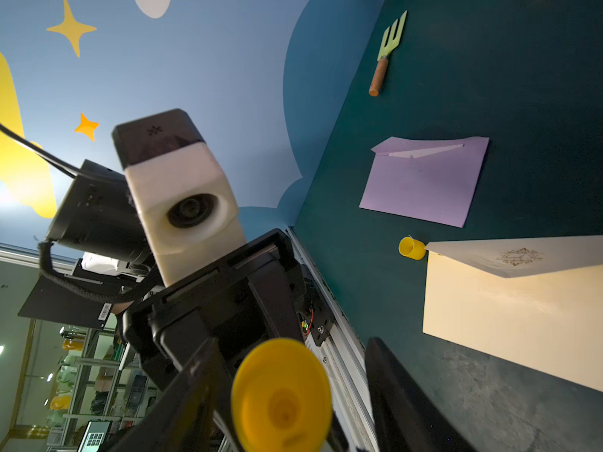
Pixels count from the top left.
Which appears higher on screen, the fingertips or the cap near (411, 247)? the cap near (411, 247)
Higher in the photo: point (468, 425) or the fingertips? the fingertips
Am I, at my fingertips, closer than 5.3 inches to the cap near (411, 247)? no
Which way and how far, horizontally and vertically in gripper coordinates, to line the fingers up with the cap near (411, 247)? right 6.8 inches, down 4.6 inches
